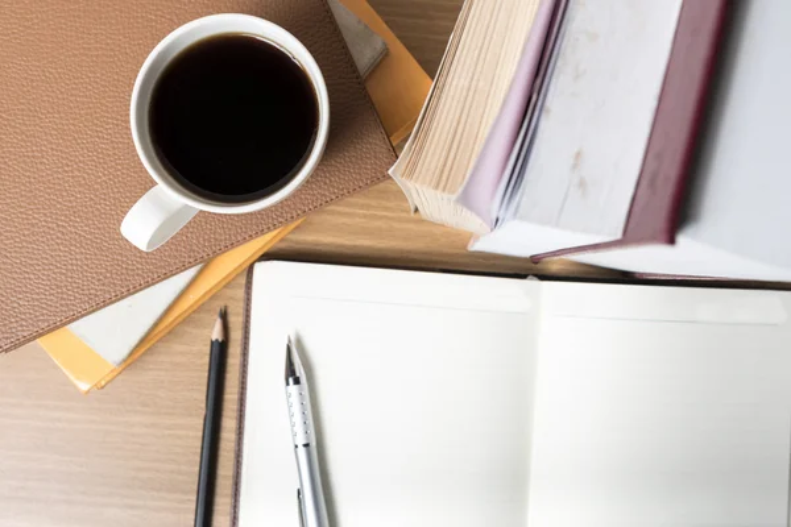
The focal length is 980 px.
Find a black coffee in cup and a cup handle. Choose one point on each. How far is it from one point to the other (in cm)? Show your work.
Black coffee in cup: pixel (234, 117), depth: about 42.8 cm
Cup handle: pixel (154, 219), depth: about 38.7 cm
Difference across the image: about 5.2 cm
Depth difference = 42.8 - 38.7 = 4.1 cm
Straight-line distance = sqrt(difference across the image^2 + depth difference^2) = sqrt(5.2^2 + 4.1^2) = 6.6 cm
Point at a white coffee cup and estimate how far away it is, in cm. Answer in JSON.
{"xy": [169, 190], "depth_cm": 39.2}
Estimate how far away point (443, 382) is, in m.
0.476
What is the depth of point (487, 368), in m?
0.475
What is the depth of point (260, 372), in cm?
47.6
